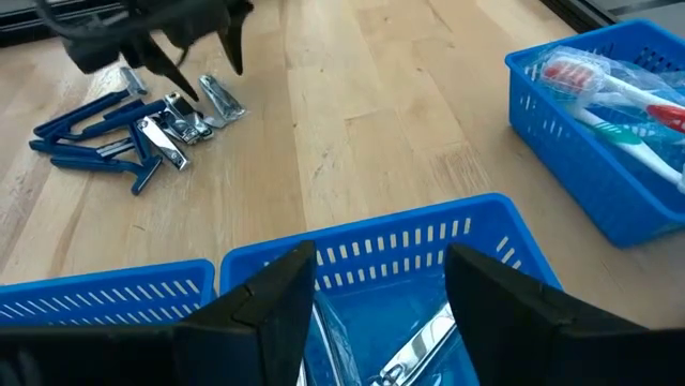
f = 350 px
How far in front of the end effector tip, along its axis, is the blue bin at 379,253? Estimated 7.7 cm.
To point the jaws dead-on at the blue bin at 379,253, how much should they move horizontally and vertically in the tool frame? Move 0.9 cm right and 4.5 cm down.
